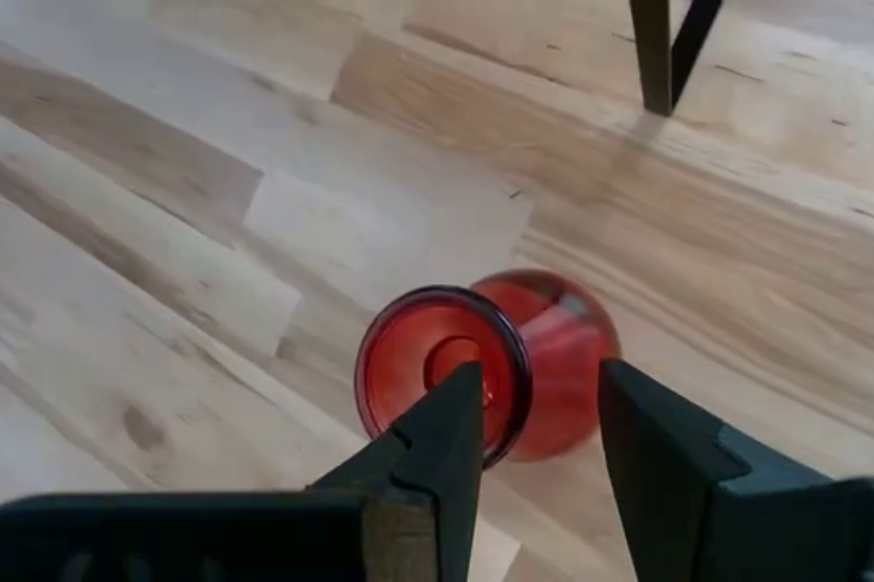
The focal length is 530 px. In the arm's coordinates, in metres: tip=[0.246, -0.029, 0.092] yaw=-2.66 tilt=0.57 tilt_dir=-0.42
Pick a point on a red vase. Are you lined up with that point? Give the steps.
Red vase: pixel (444, 317)
Where the gripper would land: (544, 380)
Error right in the image ≈ -0.023 m
Error up in the image ≈ 0.013 m
Image right, in the arm's axes = (cos(yaw), sin(yaw)) = (cos(-2.66), sin(-2.66)) = (-0.886, -0.463)
Image up, in the arm's axes = (-sin(yaw), cos(yaw)) = (0.463, -0.886)
Move = error right × image right + error up × image up = -0.023 × (-0.886, -0.463) + 0.013 × (0.463, -0.886) = (0.026, -0.001) m
New position = tip + move = (0.246, -0.029) + (0.026, -0.001) = (0.272, -0.030) m
Distance to move = √(0.026² + (-0.001)²) = 0.026 m
Lined up (within 0.02 m)? 0.026 ≥ 0.02, so no
